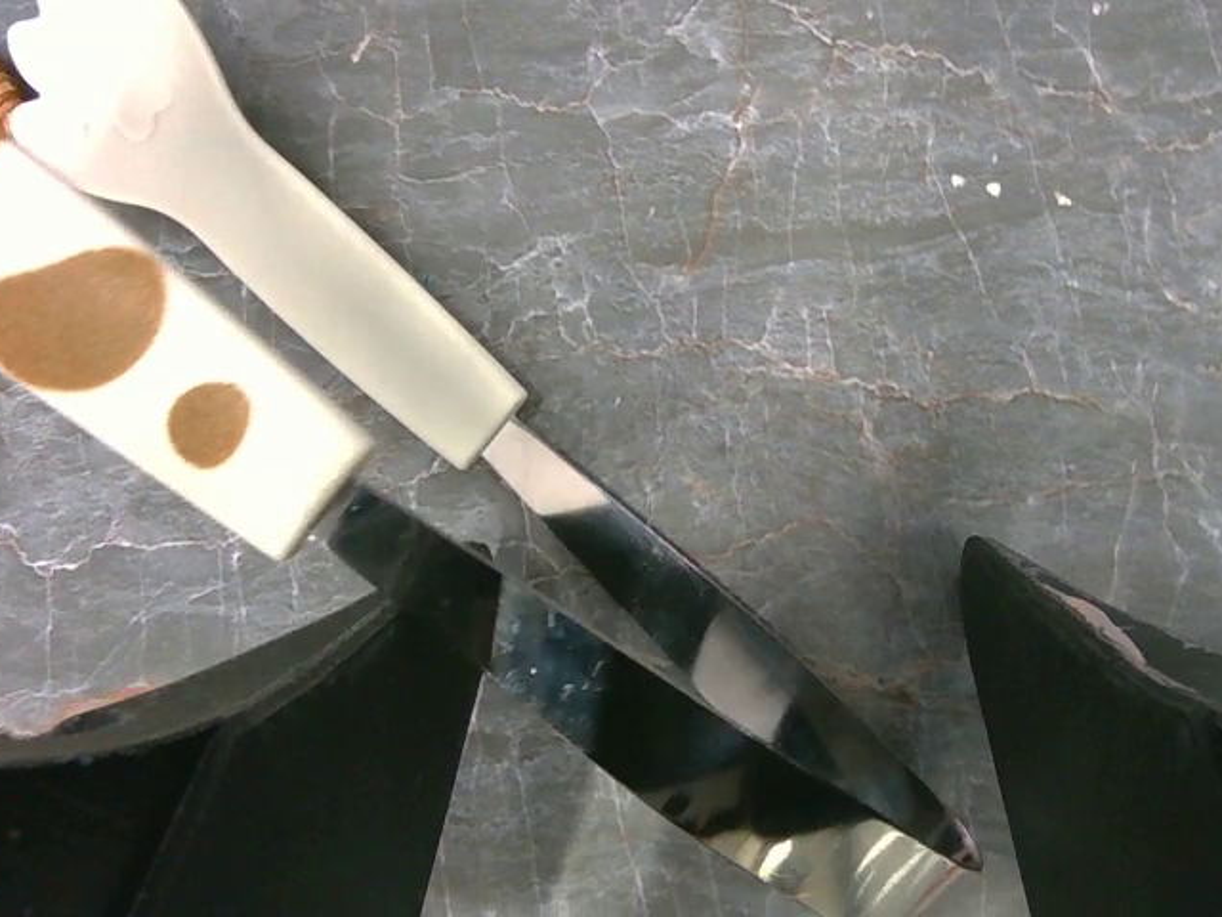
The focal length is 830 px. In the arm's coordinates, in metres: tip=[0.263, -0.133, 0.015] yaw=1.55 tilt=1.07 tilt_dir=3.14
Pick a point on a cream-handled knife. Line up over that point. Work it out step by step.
Cream-handled knife: at (713, 669)
Going straight down, the gripper lands at: (723, 566)
Offset right in the picture ≈ -0.002 m
Offset up in the picture ≈ -0.018 m
Picture right, in the arm's axes = (cos(yaw), sin(yaw)) = (cos(1.55), sin(1.55)) = (0.021, 1.000)
Picture up, in the arm's axes = (-sin(yaw), cos(yaw)) = (-1.000, 0.021)
Move = offset right × picture right + offset up × picture up = -0.002 × (0.021, 1.000) + (-0.018) × (-1.000, 0.021) = (0.018, -0.002) m
Goal = tip + move = (0.263, -0.133) + (0.018, -0.002) = (0.281, -0.135) m
Length of the move = √(0.018² + (-0.002)²) = 0.018 m
Lined up already (within 0.02 m)? 0.018 < 0.02, so yes
